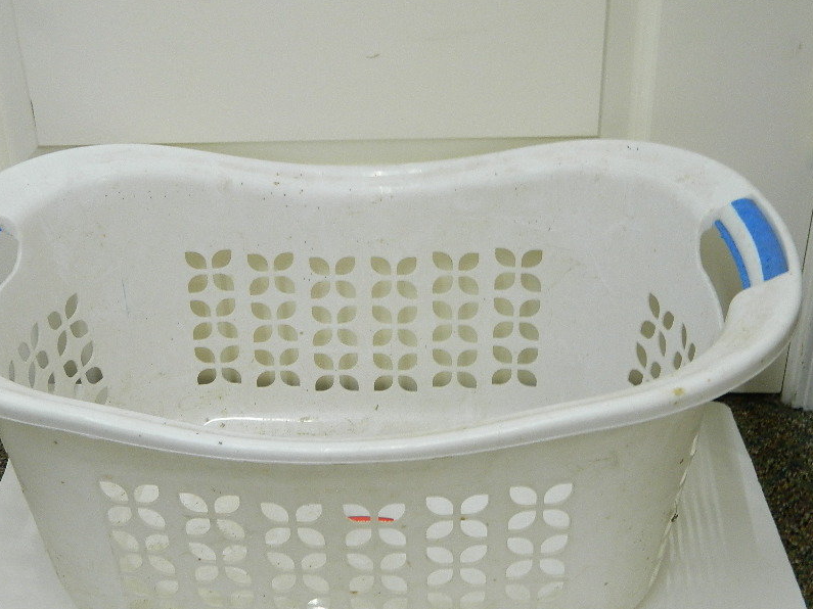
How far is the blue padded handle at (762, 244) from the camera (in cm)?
92.1
